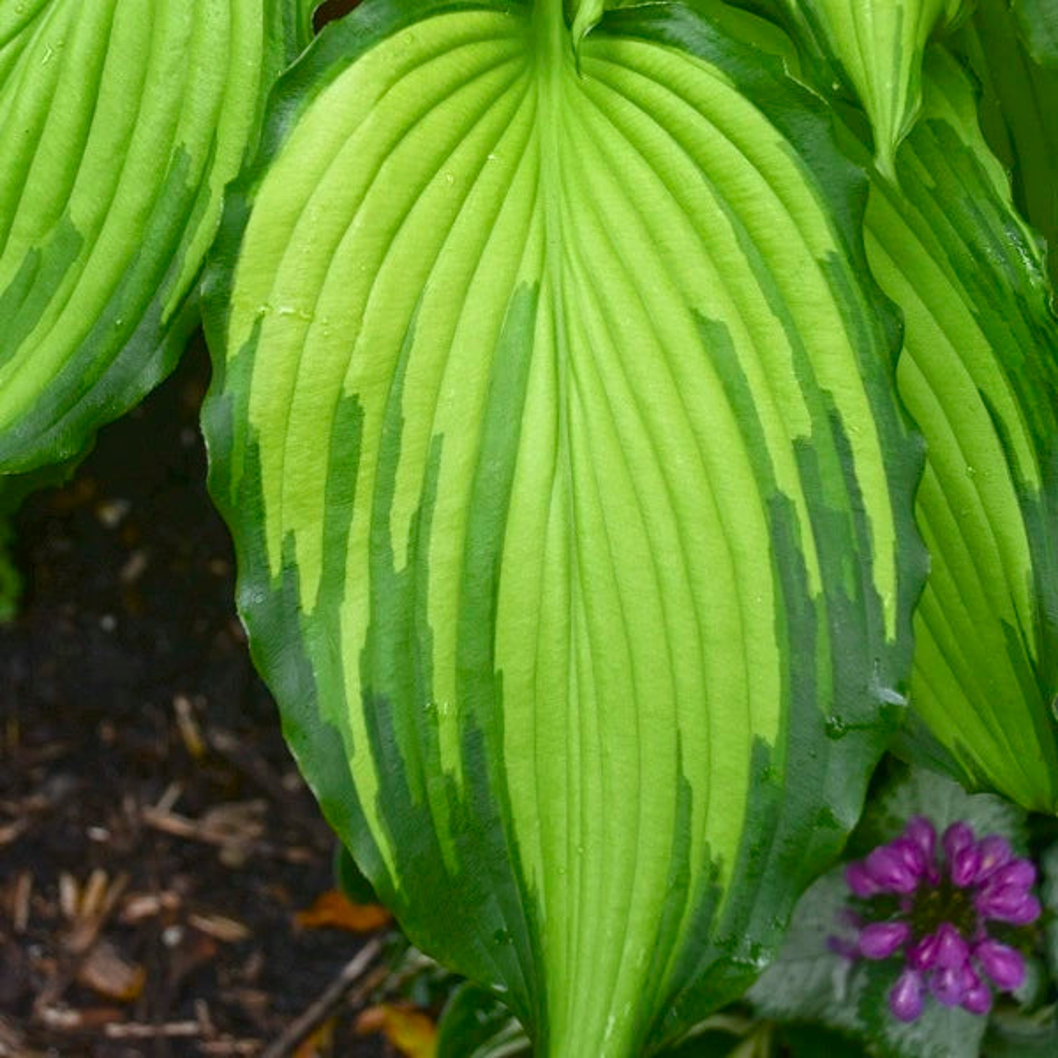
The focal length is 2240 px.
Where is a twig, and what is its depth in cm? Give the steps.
Pixel: (325, 1002)
Opposite edges: (274, 1057), (381, 942)
Apparent span = √((381 − 274)² + (1057 − 942)²) = 157 px
Physical span ≈ 4.9 cm
Depth = focal length × physical span ÷ apparent span = 2240 × 4.9 ÷ 157 = 69.9 cm
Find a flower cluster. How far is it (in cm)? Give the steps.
Pixel: (944, 914)
Opposite edges: (924, 819), (965, 1009)
Apparent span = √((965 − 924)² + (1009 − 819)²) = 194 px
Physical span ≈ 4.8 cm
Depth = focal length × physical span ÷ apparent span = 2240 × 4.8 ÷ 194 = 55.4 cm
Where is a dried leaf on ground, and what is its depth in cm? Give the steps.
Pixel: (342, 914)
Opposite edges: (298, 912), (390, 917)
Apparent span = √((390 − 298)² + (917 − 912)²) = 92 px
Physical span ≈ 2.9 cm
Depth = focal length × physical span ÷ apparent span = 2240 × 2.9 ÷ 92 = 70.6 cm
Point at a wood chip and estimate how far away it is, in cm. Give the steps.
Pixel: (154, 1030)
Opposite edges: (106, 1032), (201, 1028)
Apparent span = √((201 − 106)² + (1032 − 1028)²) = 95 px
Physical span ≈ 2.9 cm
Depth = focal length × physical span ÷ apparent span = 2240 × 2.9 ÷ 95 = 68.4 cm
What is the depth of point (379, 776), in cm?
45.7
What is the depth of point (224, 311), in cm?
45.3
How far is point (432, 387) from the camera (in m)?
0.46
